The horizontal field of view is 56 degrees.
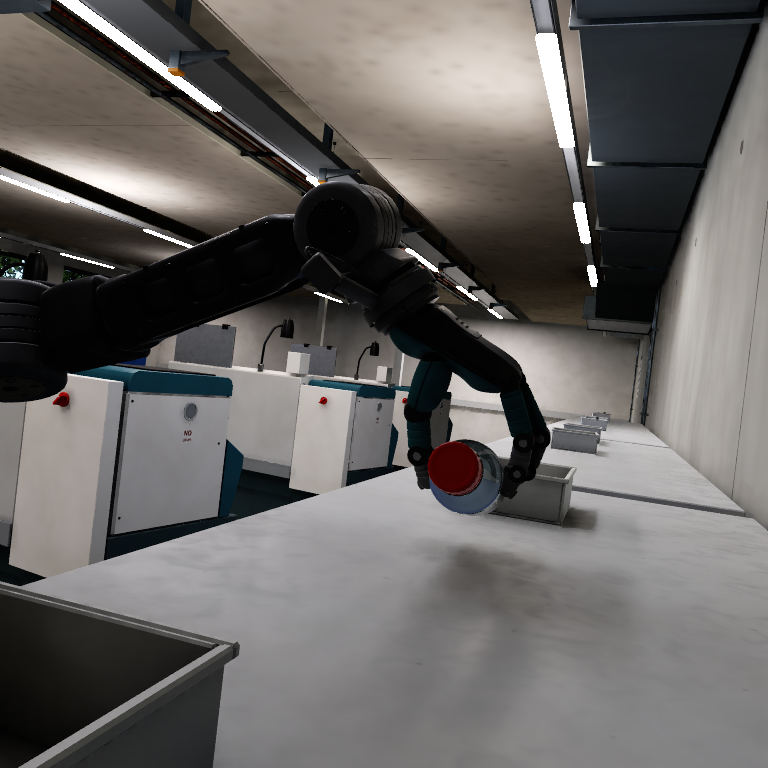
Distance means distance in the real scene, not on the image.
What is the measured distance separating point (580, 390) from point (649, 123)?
1087.9 cm

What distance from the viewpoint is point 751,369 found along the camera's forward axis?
1.466 meters

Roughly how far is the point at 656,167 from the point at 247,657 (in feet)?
10.622

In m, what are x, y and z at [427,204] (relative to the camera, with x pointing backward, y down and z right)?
(-5.441, -1.355, 0.328)

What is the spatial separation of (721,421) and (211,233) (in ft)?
26.480

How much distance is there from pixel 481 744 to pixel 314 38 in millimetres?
3073

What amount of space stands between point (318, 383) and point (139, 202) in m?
4.181

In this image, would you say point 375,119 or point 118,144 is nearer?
point 375,119

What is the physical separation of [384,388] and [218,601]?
434.2cm

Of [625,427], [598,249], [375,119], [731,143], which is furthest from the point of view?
[598,249]

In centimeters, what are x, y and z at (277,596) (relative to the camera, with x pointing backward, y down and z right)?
(-43.0, 12.7, -6.4)

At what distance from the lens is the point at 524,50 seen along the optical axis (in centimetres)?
281.4

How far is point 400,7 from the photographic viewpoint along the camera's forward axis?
2597 millimetres

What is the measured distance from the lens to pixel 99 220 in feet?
27.671

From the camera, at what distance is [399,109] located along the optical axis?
358.4 centimetres

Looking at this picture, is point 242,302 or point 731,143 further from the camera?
point 731,143

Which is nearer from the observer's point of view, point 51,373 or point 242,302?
point 242,302

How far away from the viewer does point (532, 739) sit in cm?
28.9

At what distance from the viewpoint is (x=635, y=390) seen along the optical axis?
38.317 feet

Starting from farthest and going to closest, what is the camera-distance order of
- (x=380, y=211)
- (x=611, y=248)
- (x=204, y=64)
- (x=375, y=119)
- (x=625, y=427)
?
(x=611, y=248), (x=625, y=427), (x=375, y=119), (x=204, y=64), (x=380, y=211)

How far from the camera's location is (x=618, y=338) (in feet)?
42.738

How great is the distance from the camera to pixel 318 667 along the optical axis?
33.4cm

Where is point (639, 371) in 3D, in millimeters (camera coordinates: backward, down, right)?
(-10537, -183, 3736)
